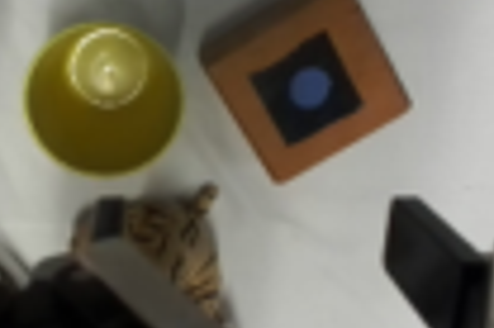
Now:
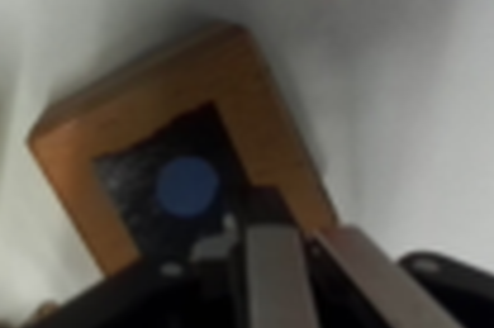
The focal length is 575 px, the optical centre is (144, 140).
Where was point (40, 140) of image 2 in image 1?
[213, 66]
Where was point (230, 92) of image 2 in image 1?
[336, 23]
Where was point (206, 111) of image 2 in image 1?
[321, 37]
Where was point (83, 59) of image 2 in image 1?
[225, 12]
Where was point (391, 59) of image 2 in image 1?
out of view
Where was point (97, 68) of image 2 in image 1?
[235, 18]
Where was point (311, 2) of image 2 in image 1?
out of view
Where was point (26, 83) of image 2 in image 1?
[187, 32]
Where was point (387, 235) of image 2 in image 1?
[438, 115]
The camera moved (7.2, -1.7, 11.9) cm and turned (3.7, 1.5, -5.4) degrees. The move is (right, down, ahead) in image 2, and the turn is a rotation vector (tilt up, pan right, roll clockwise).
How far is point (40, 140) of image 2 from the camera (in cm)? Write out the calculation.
Match in image 1: (213, 66)
Lens distortion: small
Corrected for the turn = (213, 66) rotated by (-3.7, -1.5, 5.4) degrees = (202, 110)
Parallax in x = 202 − 40 = 162 px
Pixels from centre = 202 − 144 = 58 px
Depth = (focal length × move right − pixels from centre × move ahead) / parallax = (575 × 7.2 − 58 × 11.9) / 162 = (4140 − 690.2) / 162 = 3449.8 / 162 = 21.3 cm
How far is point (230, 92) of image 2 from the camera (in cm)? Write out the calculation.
Match in image 1: (336, 23)
Lens distortion: small
Corrected for the turn = (336, 23) rotated by (-3.7, -1.5, 5.4) degrees = (326, 79)
Parallax in x = 326 − 230 = 96 px
Pixels from centre = 326 − 144 = 182 px
Depth = (focal length × move right − pixels from centre × move ahead) / parallax = (575 × 7.2 − 182 × 11.9) / 96 = (4140 − 2165.8) / 96 = 1974.2 / 96 = 20.6 cm
